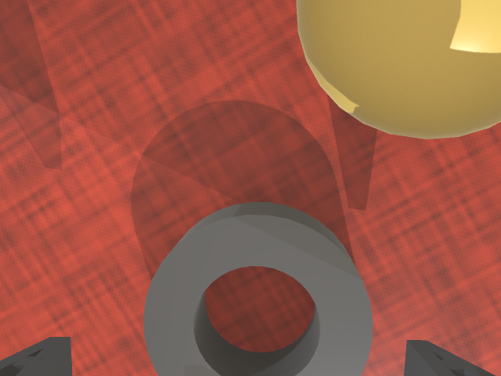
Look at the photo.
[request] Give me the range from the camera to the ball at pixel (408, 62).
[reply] about 3.2 inches
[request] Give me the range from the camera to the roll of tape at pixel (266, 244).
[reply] about 4.7 inches
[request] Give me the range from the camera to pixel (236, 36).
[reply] about 5.2 inches
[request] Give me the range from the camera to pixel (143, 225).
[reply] about 5.5 inches
